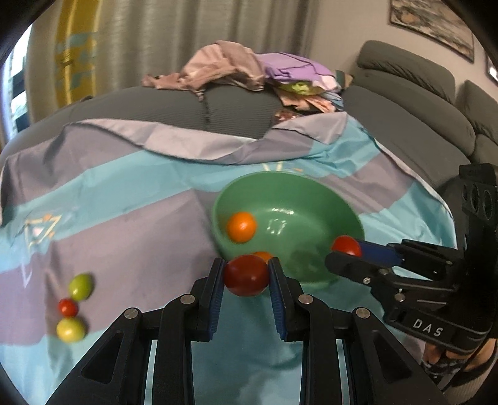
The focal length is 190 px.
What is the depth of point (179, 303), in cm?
7.4
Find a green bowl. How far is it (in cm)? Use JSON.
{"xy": [299, 215], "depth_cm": 33.1}
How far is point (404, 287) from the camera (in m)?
0.08
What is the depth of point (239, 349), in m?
0.16
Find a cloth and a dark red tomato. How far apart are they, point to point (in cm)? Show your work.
Cloth: pixel (225, 62), depth ≈ 42.6 cm
Dark red tomato: pixel (246, 277), depth ≈ 10.4 cm
Gap in the image plane ≈ 47.7 cm
Depth gap = 42.6 − 10.4 = 32.2 cm
Straight-line distance = √(gap in the image plane² + depth gap²) = √(47.7² + 32.2²) = 57.6 cm
